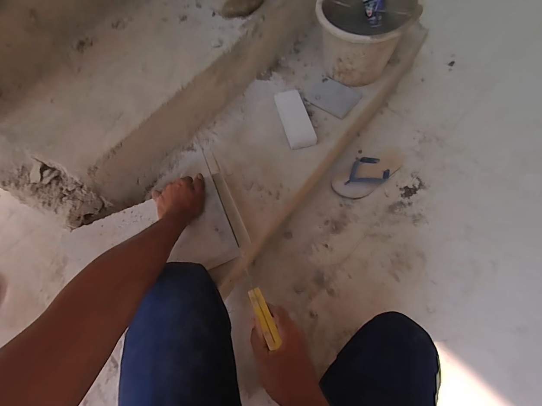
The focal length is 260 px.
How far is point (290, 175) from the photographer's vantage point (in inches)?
27.81

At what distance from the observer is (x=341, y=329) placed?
732mm

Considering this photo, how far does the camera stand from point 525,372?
66.7 centimetres

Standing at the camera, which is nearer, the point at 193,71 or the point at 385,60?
the point at 193,71

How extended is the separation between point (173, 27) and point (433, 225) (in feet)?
3.156

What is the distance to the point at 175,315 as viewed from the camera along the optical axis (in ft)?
1.332

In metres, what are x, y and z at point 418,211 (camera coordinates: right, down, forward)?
(0.477, 0.029, 0.832)

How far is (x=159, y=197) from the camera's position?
585mm

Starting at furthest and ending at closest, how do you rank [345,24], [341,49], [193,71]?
[345,24] > [341,49] > [193,71]

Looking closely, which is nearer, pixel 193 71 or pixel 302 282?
pixel 193 71

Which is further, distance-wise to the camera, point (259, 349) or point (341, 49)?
point (341, 49)

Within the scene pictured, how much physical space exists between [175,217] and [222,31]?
52.0 cm

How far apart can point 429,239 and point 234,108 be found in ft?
2.420

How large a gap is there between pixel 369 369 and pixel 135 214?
578 mm

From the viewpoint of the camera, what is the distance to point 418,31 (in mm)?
899

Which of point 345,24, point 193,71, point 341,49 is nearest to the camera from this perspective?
point 193,71

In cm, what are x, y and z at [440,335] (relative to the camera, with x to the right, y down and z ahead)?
(46.8, 36.5, 71.1)

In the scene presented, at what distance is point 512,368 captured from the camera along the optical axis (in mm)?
672

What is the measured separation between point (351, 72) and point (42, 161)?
2.655 feet

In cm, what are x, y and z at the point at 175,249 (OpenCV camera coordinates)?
(-20.7, 10.1, 55.8)

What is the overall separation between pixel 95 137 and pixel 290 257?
58.3cm

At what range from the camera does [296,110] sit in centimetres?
74.3

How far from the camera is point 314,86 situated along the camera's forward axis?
82.5 centimetres
